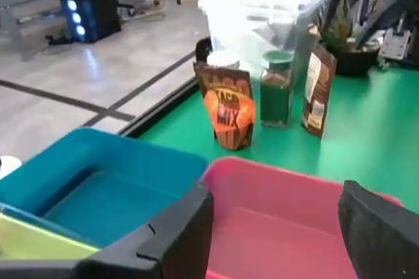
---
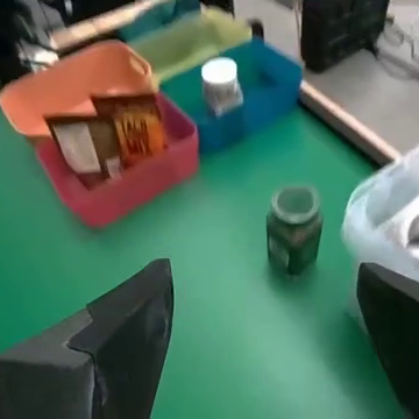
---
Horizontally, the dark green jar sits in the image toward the right.
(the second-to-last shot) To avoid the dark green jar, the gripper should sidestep left.
